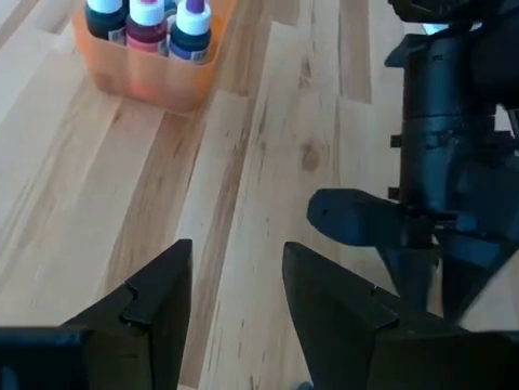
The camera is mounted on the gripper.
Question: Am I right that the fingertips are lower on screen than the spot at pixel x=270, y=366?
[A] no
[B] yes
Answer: [A]

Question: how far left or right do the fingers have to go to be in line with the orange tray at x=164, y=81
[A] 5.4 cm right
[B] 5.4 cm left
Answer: [B]

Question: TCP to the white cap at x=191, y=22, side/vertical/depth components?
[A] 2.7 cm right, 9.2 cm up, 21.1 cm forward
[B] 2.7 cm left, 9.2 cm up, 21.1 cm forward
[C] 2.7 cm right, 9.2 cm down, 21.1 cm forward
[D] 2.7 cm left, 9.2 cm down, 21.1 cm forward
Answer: [B]

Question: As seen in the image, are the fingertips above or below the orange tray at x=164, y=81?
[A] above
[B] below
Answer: [B]

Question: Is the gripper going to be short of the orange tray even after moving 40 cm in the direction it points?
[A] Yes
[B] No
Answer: [B]

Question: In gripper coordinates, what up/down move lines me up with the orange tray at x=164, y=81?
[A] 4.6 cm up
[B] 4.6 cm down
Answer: [A]

